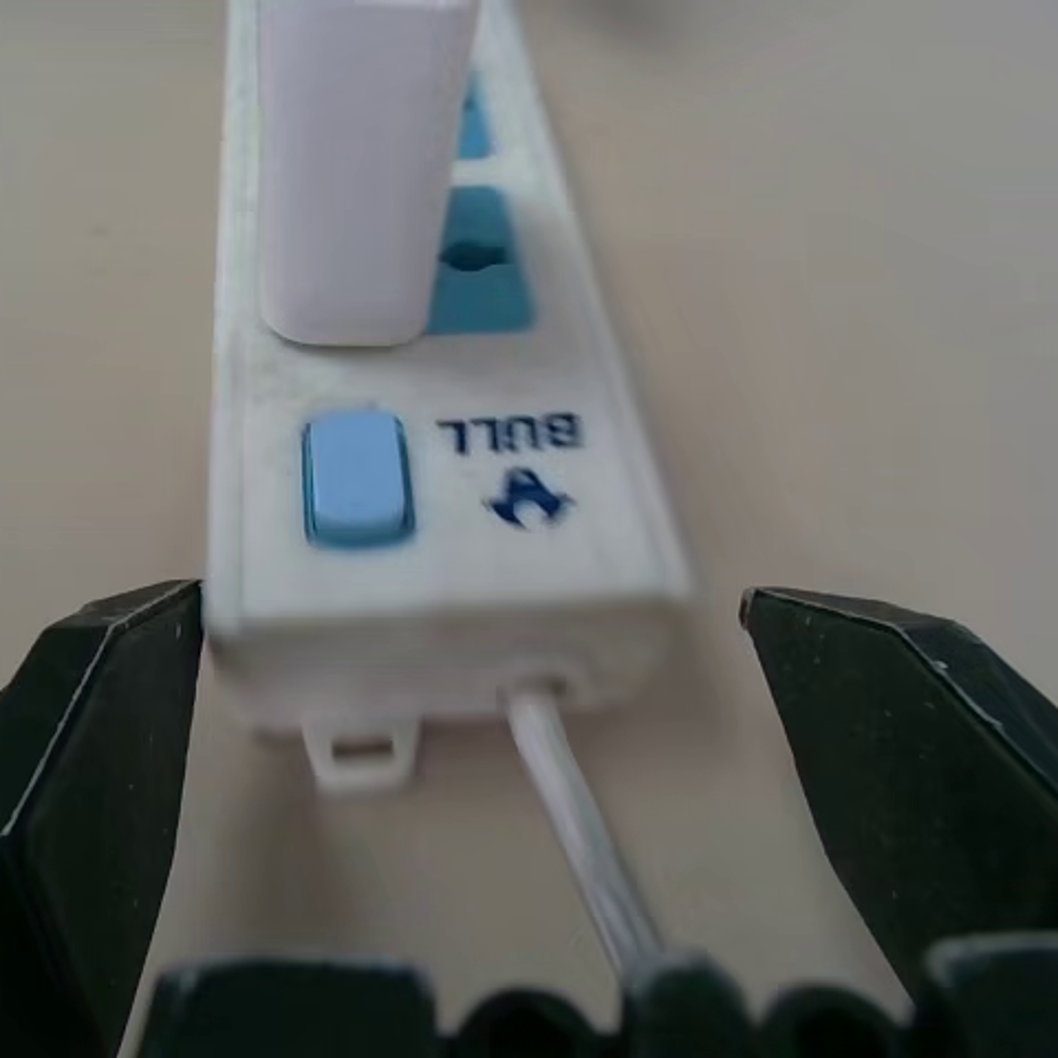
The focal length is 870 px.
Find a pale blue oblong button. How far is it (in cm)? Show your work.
Pixel: (353, 477)
Edges: (303, 479), (408, 479)
Size in the image = 408 - 303 = 105 px
True size ≈ 1.3 cm
Depth = focal length × true size / size in the image = 870 × 1.3 / 105 = 10.8 cm
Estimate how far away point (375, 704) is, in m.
0.111
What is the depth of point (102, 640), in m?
0.073
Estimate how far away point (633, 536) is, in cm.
10.4
